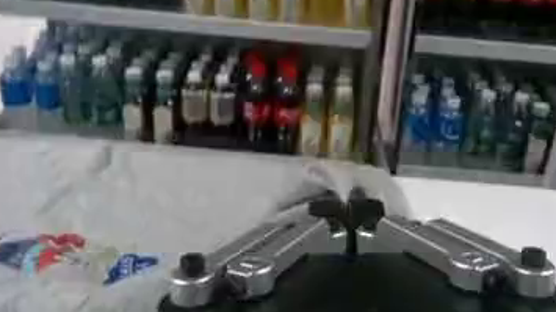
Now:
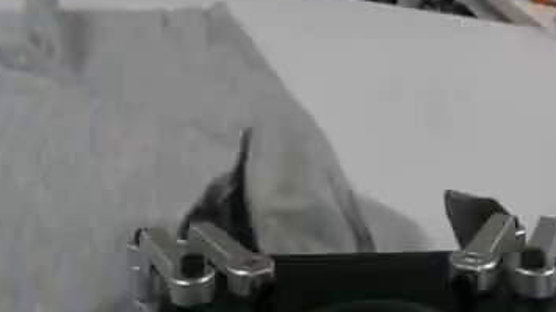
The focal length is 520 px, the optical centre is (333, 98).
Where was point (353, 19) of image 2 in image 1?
[540, 229]
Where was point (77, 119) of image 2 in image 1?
out of view
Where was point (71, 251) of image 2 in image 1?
out of view
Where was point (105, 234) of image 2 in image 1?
out of view
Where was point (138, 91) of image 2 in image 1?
out of view
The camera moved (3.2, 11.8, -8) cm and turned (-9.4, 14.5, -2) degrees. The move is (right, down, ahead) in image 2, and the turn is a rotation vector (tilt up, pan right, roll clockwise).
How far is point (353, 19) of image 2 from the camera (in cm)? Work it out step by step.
Match in image 1: (540, 229)
Lens distortion: small
Corrected for the turn = (540, 229) rotated by (9.4, -14.5, 2) degrees = (392, 140)
Parallax in y = 140 - 19 = 121 px
Pixels from centre = 140 - 98 = 42 px
Depth = (focal length × move down - pixels from centre × move ahead) / parallax = (520 × 11.8 - 42 × (-8)) / 121 = (6136 - (-336)) / 121 = 6472 / 121 = 53.5 cm
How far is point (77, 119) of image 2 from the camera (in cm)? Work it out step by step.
Match in image 1: out of view, so can't triangulate
Estimated depth ≈ 29.0 cm
